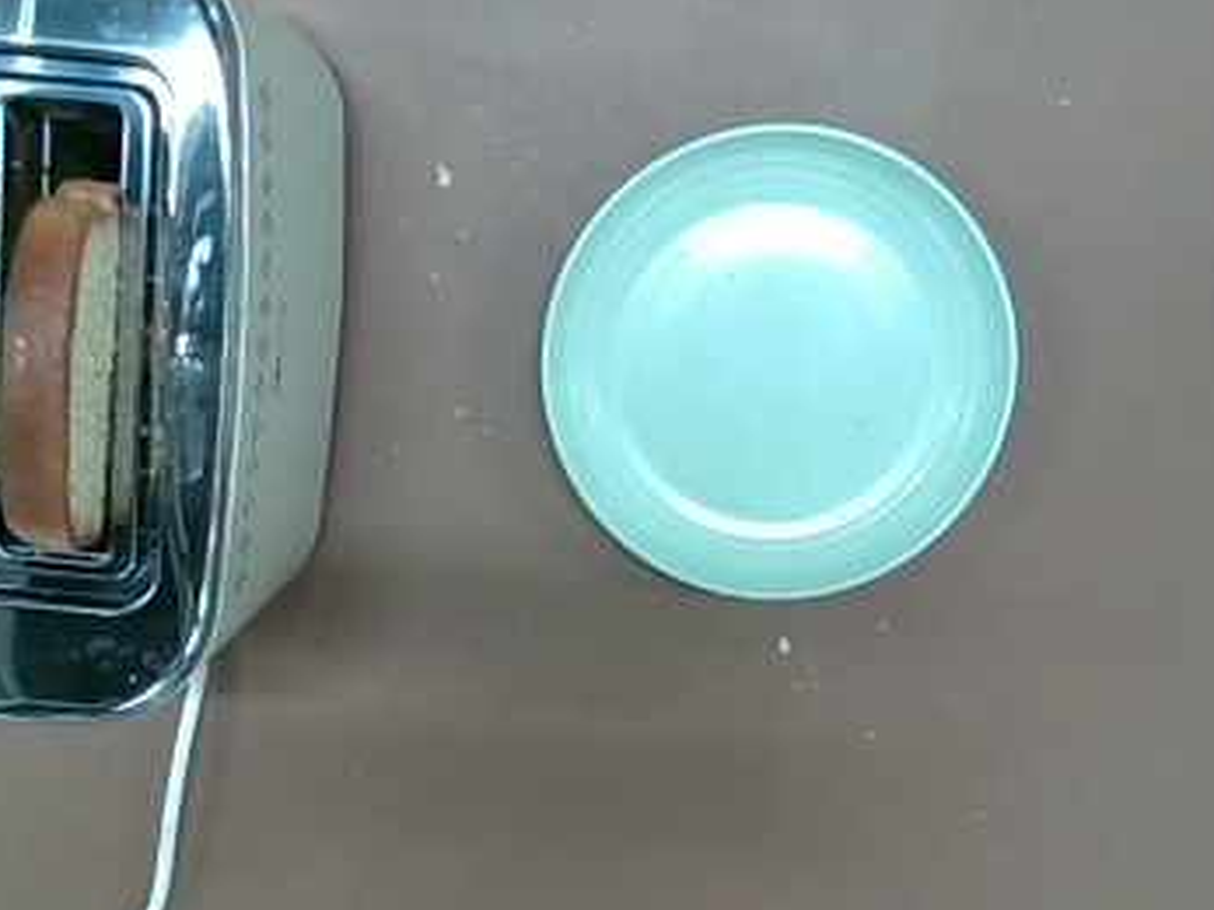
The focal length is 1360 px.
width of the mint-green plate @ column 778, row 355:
198 millimetres
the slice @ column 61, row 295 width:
31 millimetres
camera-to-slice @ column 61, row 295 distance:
369 millimetres
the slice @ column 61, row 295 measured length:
104 millimetres
